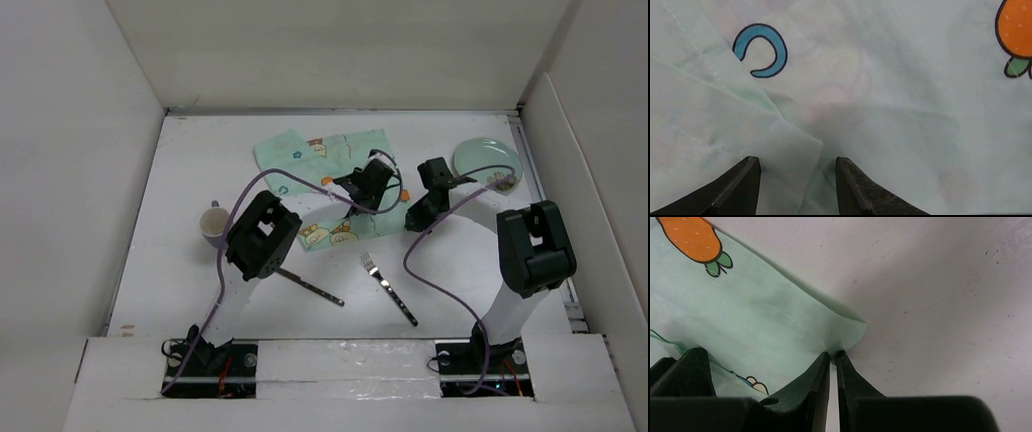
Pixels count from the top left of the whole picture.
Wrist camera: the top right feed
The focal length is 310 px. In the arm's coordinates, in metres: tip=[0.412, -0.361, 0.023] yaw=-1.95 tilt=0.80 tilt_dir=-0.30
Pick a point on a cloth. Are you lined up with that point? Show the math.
Cloth: at (884, 54)
Going straight down, the gripper lands at: (794, 163)
Offset right in the image ≈ 0.041 m
Offset up in the image ≈ 0.051 m
Image right, in the arm's axes = (cos(yaw), sin(yaw)) = (cos(-1.95), sin(-1.95)) = (-0.370, -0.929)
Image up, in the arm's axes = (-sin(yaw), cos(yaw)) = (0.929, -0.370)
Move = offset right * image right + offset up * image up = 0.041 * (-0.370, -0.929) + 0.051 * (0.929, -0.370) = (0.032, -0.057) m
Goal = tip + move = (0.412, -0.361) + (0.032, -0.057) = (0.444, -0.418) m
Distance to move = sqrt(0.032^2 + (-0.057)^2) = 0.065 m
Lined up (within 0.02 m)? 0.065 >= 0.02, so no
